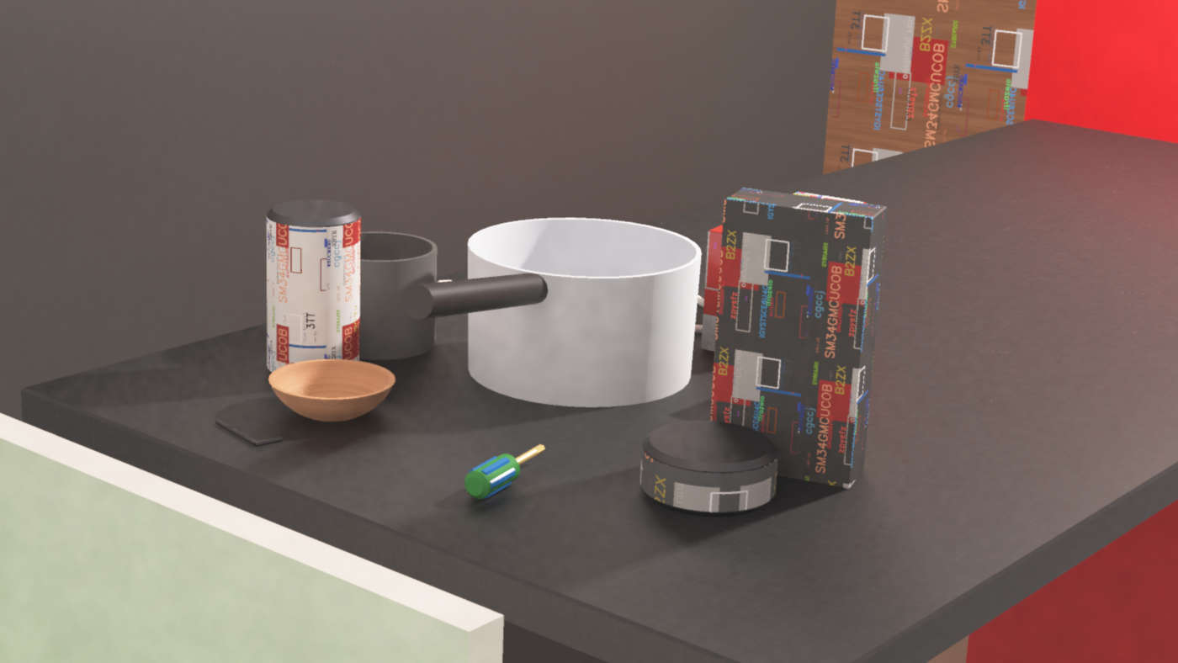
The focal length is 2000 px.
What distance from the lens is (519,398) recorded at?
1416 mm

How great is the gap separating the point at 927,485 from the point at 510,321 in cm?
31.5

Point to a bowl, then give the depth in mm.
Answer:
(331, 388), 1398 mm

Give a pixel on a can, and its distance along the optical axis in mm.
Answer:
[312, 282], 1399 mm

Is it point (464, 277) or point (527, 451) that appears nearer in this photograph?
point (527, 451)

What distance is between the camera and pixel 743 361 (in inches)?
50.37

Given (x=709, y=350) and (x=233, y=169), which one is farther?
(x=233, y=169)

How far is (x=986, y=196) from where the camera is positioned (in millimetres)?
2097

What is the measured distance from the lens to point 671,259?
1.507m

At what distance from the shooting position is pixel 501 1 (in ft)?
7.130

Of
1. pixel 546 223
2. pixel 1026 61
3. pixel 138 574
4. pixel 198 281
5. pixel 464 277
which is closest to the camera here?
pixel 138 574

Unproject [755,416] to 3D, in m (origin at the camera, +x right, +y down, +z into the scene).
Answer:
(0.107, 0.054, 1.286)

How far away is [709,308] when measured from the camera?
5.030 feet

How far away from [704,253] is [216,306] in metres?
0.486

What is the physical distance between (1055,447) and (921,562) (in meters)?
0.241

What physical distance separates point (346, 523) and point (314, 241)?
261mm

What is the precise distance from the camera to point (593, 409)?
1.402 meters

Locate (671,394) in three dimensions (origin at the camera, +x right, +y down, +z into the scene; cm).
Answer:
(5.9, 4.5, 143.8)

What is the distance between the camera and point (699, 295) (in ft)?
5.544
